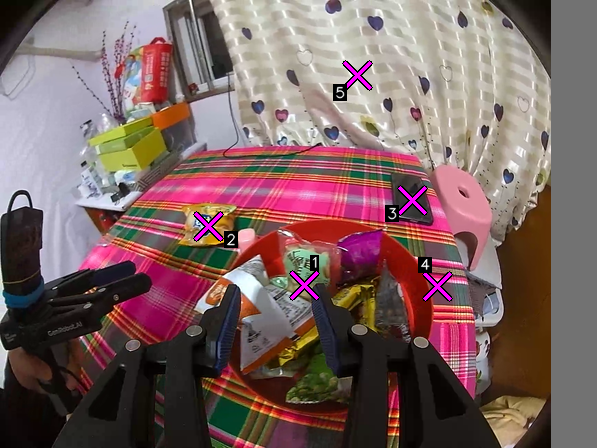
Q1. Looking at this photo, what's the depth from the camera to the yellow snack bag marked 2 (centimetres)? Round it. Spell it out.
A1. Thirty-one centimetres.

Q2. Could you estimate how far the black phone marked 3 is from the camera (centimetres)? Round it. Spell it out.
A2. Thirty-three centimetres.

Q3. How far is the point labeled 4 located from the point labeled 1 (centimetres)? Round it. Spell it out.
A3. Nineteen centimetres.

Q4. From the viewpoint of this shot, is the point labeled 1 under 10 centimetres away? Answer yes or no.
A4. No.

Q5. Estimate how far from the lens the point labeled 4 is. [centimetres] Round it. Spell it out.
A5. Twenty-one centimetres.

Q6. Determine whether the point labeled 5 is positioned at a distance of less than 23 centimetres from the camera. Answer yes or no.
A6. No.

